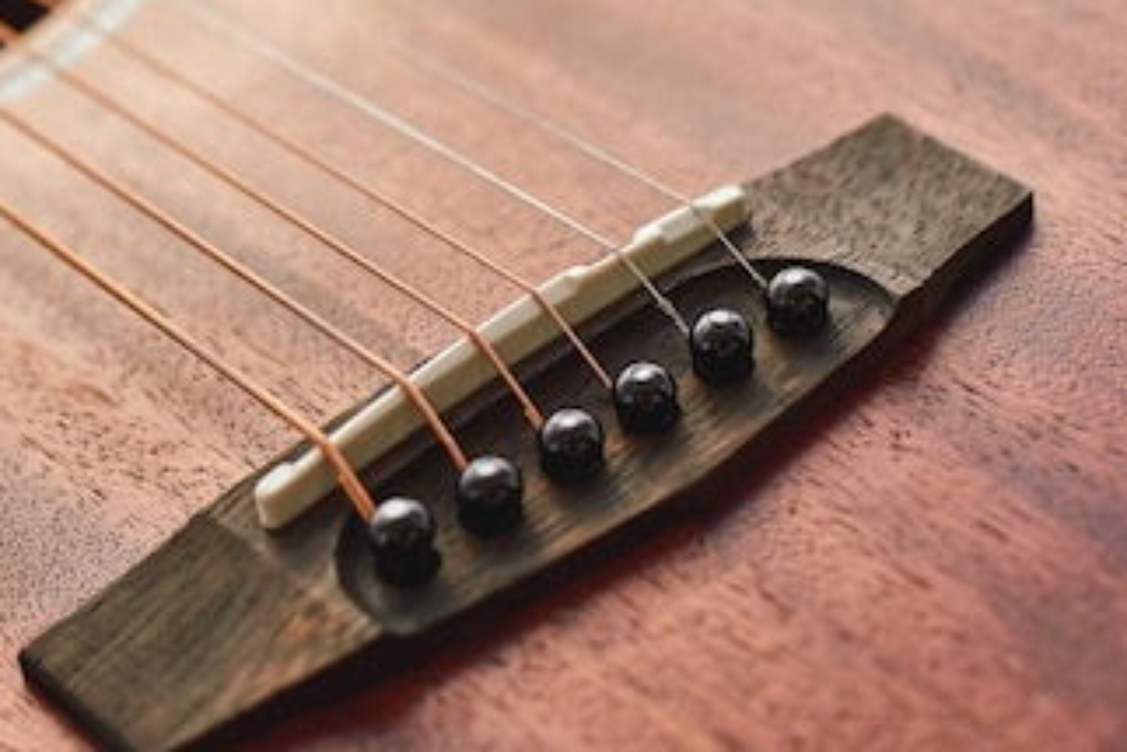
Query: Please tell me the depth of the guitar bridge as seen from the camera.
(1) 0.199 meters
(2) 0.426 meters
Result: 2
